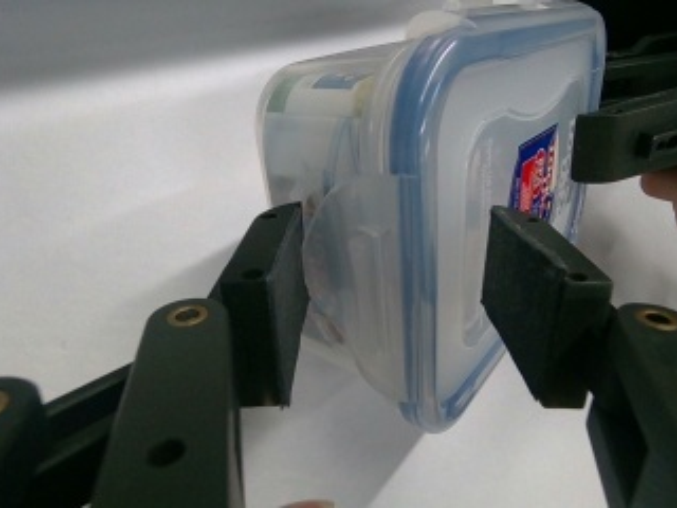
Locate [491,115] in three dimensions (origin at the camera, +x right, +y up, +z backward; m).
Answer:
(0.035, 0.032, -0.103)

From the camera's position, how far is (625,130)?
5.43 inches

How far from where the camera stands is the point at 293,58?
214 millimetres

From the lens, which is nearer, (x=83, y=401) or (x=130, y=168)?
(x=83, y=401)

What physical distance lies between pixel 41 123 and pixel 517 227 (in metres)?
0.139

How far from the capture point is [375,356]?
0.107 meters

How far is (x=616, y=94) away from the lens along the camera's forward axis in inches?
7.39

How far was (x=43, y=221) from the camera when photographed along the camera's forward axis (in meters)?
0.129

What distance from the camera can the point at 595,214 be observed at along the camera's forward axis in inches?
11.48

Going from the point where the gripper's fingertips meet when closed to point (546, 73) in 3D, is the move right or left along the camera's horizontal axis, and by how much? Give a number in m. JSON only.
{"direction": "right", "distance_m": 0.042}

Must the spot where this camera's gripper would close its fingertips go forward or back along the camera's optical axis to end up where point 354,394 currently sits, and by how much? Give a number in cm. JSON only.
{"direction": "forward", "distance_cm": 3.8}

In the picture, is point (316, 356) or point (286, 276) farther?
point (316, 356)

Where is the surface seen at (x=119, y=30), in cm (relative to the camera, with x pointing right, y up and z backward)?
(-8.0, 8.2, -17.1)

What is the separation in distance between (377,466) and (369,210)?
0.293 ft

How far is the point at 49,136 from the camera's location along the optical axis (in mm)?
141

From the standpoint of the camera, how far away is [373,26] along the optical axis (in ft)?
0.858

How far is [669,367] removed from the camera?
0.059 m

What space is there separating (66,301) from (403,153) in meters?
0.096

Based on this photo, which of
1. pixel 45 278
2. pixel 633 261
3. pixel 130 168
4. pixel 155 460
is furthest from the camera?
pixel 633 261

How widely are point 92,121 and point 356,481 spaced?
0.139 m

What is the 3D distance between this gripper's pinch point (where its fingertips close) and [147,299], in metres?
0.074

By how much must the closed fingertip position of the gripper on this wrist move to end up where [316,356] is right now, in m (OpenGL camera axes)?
(-0.024, -0.027, -0.038)

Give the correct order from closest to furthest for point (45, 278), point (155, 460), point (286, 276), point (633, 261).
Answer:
point (155, 460), point (286, 276), point (45, 278), point (633, 261)

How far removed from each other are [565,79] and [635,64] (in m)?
0.070

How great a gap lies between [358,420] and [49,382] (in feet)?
0.281

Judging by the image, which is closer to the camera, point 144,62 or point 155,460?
point 155,460

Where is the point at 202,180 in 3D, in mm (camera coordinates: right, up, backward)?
(-46, 25, -159)
